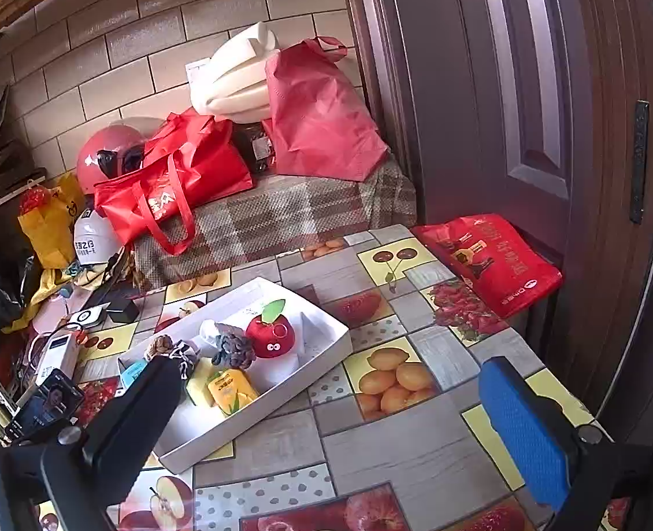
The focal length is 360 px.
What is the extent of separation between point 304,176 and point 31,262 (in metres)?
0.915

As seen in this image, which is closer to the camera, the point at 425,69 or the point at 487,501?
the point at 487,501

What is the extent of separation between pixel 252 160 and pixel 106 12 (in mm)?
776

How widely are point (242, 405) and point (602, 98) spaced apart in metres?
0.581

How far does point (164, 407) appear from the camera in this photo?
0.099 metres

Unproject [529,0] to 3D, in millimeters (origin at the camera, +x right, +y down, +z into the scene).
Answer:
(389, -504, 457)

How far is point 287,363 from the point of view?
471 millimetres

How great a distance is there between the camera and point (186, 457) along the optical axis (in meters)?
0.355

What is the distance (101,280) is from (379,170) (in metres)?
0.825

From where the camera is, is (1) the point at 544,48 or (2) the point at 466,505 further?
(1) the point at 544,48

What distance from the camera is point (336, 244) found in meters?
0.778

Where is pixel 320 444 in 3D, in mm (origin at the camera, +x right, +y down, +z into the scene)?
(-7, 207, 377)

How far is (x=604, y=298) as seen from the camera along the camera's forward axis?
0.392m

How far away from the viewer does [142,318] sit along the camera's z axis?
686 mm

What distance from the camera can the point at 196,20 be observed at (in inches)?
34.91

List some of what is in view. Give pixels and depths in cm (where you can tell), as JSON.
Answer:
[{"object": "shallow white tray", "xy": [323, 360], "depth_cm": 45.7}, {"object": "red plush apple", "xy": [271, 335], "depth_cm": 46.4}, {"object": "yellow tissue pack", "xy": [233, 390], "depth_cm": 41.9}, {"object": "red bag", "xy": [490, 261], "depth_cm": 76.7}, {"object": "grey knotted rope toy", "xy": [235, 349]}]

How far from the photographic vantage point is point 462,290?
55.3cm

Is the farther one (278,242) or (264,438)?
(278,242)
